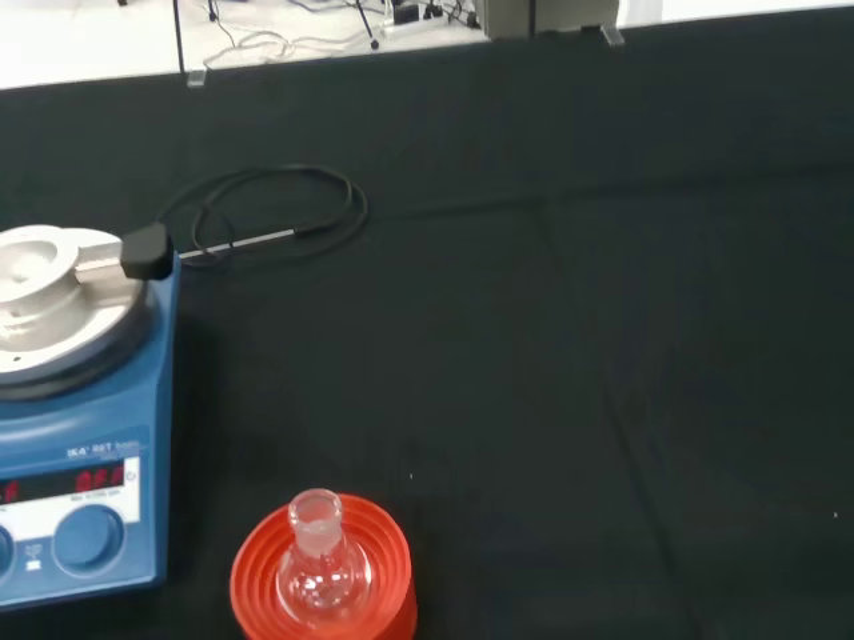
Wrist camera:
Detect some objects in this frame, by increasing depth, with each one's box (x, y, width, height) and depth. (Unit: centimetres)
- red flask stand: [230, 495, 186, 145]; 41.2 cm
- glass round-bottom flask: [276, 489, 96, 138]; 42.1 cm
- blue hotplate stirrer: [0, 225, 179, 386]; 52.2 cm

